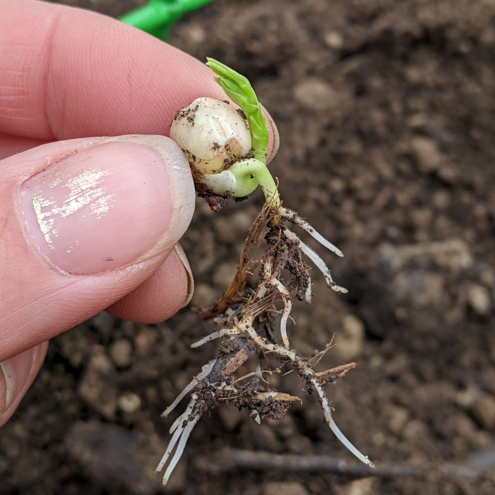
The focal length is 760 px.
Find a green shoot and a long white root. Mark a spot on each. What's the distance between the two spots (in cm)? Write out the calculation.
Green shoot: pixel (257, 130), depth ≈ 6.8 cm
Long white root: pixel (309, 229), depth ≈ 7.1 cm
Offset across the image ≈ 1.0 cm
Depth offset = 7.1 − 6.8 = 0.3 cm
Straight-line distance = √(offset across the image² + depth offset²) = √(1.0² + 0.3²) = 1.0 cm
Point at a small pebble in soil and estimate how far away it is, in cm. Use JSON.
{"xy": [121, 352], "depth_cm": 8.3}
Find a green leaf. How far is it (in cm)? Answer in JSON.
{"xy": [245, 103], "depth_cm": 6.7}
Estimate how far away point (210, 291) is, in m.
0.088
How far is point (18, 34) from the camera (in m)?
0.080
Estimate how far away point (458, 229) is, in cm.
10.3
